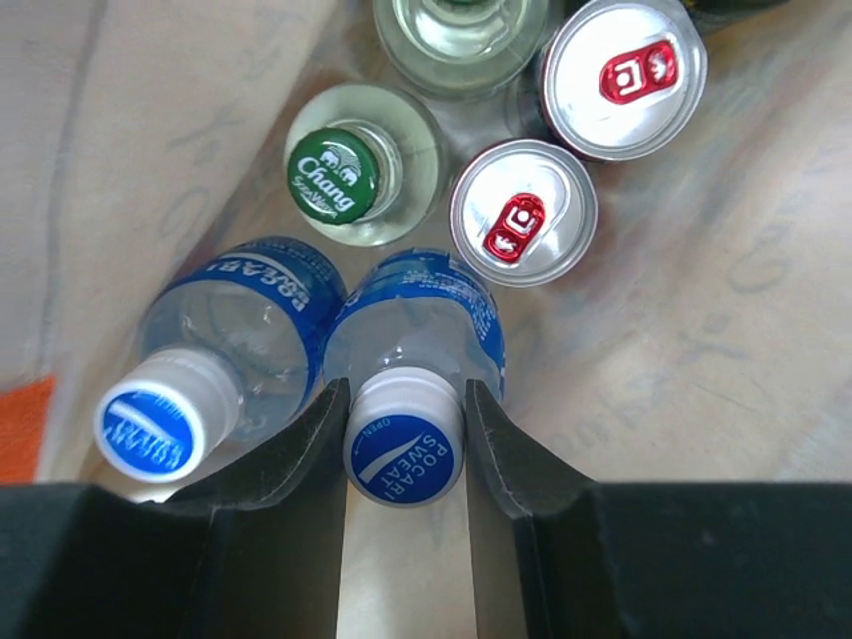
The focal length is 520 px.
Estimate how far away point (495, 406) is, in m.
0.12
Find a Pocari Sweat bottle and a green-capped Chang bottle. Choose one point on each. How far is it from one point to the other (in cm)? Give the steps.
Pocari Sweat bottle: at (418, 332), depth ≈ 15.3 cm
Green-capped Chang bottle: at (365, 163), depth ≈ 14.6 cm
Difference in the image plane ≈ 5.0 cm
Depth difference = 15.3 − 14.6 = 0.7 cm
Total distance = √(difference in the image plane² + depth difference²) = √(5.0² + 0.7²) = 5.0 cm
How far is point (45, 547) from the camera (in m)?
0.03
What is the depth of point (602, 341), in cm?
25.6
